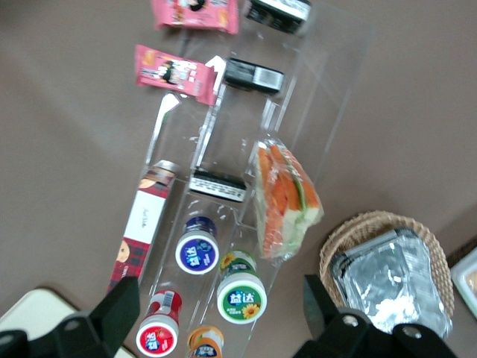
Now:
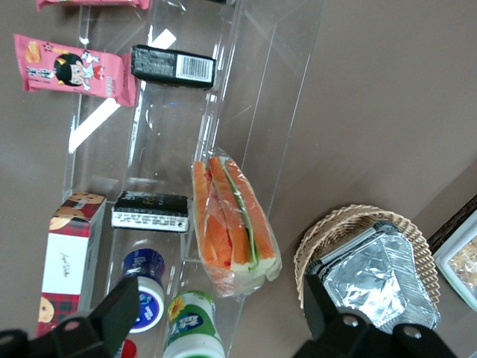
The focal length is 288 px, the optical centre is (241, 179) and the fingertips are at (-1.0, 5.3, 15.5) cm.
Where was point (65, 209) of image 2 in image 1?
[150, 175]
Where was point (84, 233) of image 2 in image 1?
[163, 194]
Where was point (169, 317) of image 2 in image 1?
[221, 266]
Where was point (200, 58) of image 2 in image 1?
[272, 71]
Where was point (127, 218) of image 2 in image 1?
[200, 184]
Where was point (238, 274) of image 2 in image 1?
[288, 222]
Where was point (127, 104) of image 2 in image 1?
[206, 102]
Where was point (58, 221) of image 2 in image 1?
[146, 182]
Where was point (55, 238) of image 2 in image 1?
[142, 195]
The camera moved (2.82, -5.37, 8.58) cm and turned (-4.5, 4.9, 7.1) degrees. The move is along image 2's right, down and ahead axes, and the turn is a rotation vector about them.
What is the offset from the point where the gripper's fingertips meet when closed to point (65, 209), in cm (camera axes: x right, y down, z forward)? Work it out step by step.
Same point in image 1: (150, 175)
Lens distortion: small
Corrected for the turn = (150, 175) rotated by (4.5, -4.9, -7.1) degrees = (121, 165)
Shift in x = 121 − 65 = 56 px
Pixels from centre = 121 − 241 = -120 px
Depth = (focal length × move right − pixels from centre × move ahead) / shift = (288 × 2.82 − (-120) × 8.58) / 56 = (812.16 − (-1029.6)) / 56 = 1841.76 / 56 = 32.9 cm
Right of the camera ≈ -20.4 cm
Down from the camera ≈ 3.5 cm
From the fingertips = (right, down, depth) − fingertips = (-20.4, 3.5, 32.9) − (-1.0, 5.3, 15.5) = (-19.4, -1.8, 17.4) cm
Would the fingertips close on that exact spot? no
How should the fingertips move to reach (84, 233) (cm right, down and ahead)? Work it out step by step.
Same point in image 1: (163, 194)
Lens distortion: small
Corrected for the turn = (163, 194) rotated by (4.5, -4.9, -7.1) degrees = (137, 183)
Shift in x = 137 − 84 = 53 px
Pixels from centre = 137 − 241 = -104 px
Depth = (focal length × move right − pixels from centre × move ahead) / shift = (288 × 2.82 − (-104) × 8.58) / 53 = (812.16 − (-892.32)) / 53 = 1704.48 / 53 = 32.2 cm
Right of the camera ≈ -17.8 cm
Down from the camera ≈ 6.0 cm
From the fingertips = (right, down, depth) − fingertips = (-17.8, 6.0, 32.2) − (-1.0, 5.3, 15.5) = (-16.8, 0.7, 16.7) cm
Would the fingertips close on that exact spot? no
